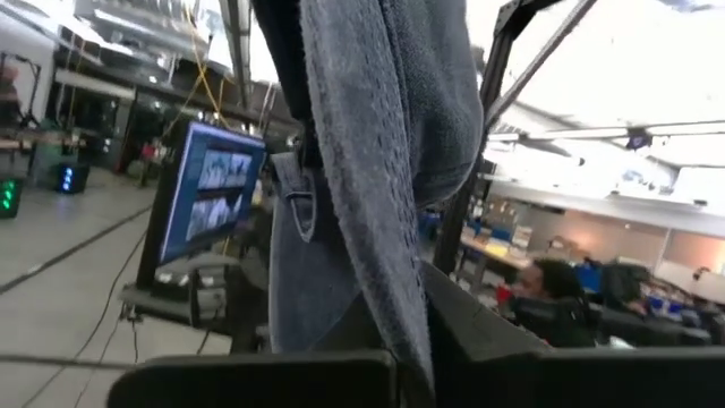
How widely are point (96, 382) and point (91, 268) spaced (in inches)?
68.65

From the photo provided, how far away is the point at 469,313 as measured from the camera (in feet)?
0.232

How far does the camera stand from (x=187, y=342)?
102.12 inches

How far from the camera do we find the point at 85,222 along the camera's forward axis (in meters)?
4.488

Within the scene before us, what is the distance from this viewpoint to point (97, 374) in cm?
207.9

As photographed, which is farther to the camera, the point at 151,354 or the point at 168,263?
the point at 151,354

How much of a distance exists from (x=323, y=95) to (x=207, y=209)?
1259mm

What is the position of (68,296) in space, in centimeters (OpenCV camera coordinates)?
(-228.5, 68.2, 279.2)

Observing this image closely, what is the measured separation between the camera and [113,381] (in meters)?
2.064

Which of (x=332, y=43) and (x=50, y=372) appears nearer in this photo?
(x=332, y=43)

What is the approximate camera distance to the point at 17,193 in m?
4.008

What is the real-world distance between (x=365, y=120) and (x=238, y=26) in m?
3.242

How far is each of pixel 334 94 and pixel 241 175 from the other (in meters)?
1.461

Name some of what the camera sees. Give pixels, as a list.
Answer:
- strap buckle (297,204)

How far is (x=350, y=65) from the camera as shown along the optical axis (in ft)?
0.242

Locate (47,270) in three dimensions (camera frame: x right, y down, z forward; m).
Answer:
(-2.711, 0.532, 3.088)

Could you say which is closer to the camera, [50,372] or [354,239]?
[354,239]

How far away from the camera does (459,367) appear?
0.199 ft
